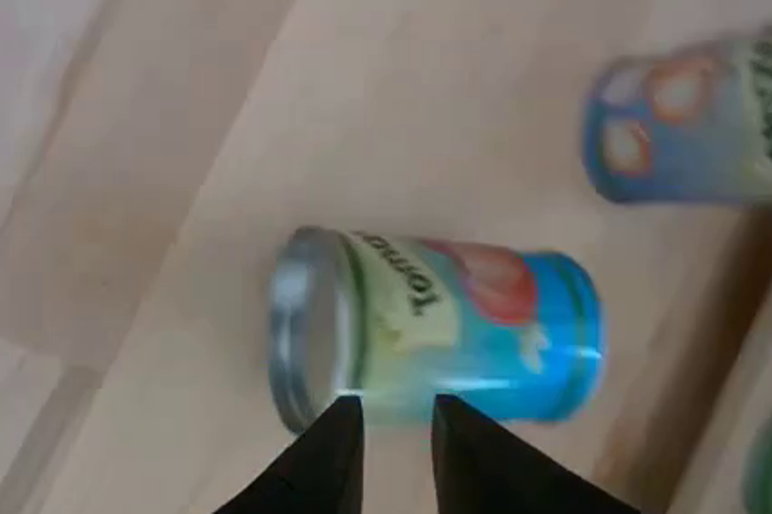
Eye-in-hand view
Sliding the silver-topped can seen at x=763, y=117 over to the blue-labelled can seen at x=413, y=318 would move it in the image in this vertical direction: down.
To reach the silver-topped can seen at x=763, y=117, the silver lid seen at x=311, y=311 would have to move horizontally in the image, toward the right.
In image terms, the vertical direction the silver-topped can seen at x=763, y=117 must move to reach the silver lid seen at x=311, y=311 is down.
For the blue-labelled can seen at x=413, y=318 to get to the silver-topped can seen at x=763, y=117, it must be dragged across the image to the right.
